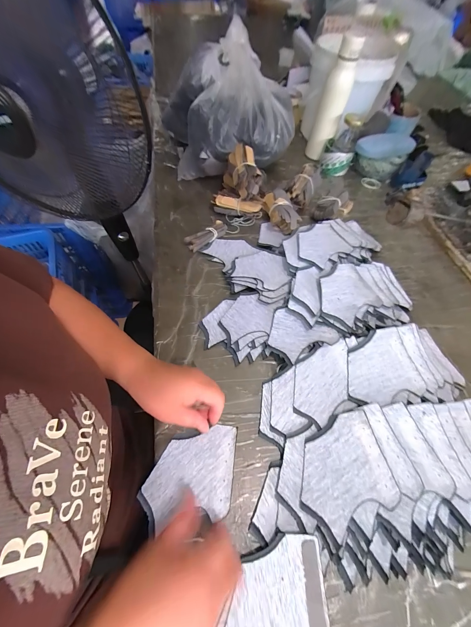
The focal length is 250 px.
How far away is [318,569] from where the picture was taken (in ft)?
0.840

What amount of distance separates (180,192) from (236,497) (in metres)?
0.626

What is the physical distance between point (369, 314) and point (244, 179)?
0.358m

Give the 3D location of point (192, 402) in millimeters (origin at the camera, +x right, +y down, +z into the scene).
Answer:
(-52, 110, 300)

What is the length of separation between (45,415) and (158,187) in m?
0.555

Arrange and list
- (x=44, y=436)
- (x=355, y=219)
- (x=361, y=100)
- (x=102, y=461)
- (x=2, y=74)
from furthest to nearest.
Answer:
(x=361, y=100) → (x=355, y=219) → (x=2, y=74) → (x=102, y=461) → (x=44, y=436)

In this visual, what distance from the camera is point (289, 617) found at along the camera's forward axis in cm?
24.3

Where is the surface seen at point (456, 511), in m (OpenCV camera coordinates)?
(0.245, 0.220, 0.268)

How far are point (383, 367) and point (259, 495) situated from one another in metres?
0.250

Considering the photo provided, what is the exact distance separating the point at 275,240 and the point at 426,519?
47.9 centimetres

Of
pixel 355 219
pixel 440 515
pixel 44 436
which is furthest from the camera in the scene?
pixel 355 219

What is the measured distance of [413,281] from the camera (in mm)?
519

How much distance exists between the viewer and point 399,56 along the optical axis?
2.074 feet

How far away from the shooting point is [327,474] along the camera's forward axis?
0.302 meters

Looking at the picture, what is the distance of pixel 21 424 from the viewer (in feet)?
0.622

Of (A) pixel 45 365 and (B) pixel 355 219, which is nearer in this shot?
(A) pixel 45 365

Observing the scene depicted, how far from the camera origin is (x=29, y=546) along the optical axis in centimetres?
16.8

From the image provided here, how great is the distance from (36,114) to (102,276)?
0.704 meters

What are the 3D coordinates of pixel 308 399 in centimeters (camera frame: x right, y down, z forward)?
(10.7, 12.8, 36.0)

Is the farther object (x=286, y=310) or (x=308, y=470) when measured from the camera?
(x=286, y=310)

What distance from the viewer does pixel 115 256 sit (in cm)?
92.6

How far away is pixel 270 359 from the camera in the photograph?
40.4 centimetres

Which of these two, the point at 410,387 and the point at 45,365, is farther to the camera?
the point at 410,387
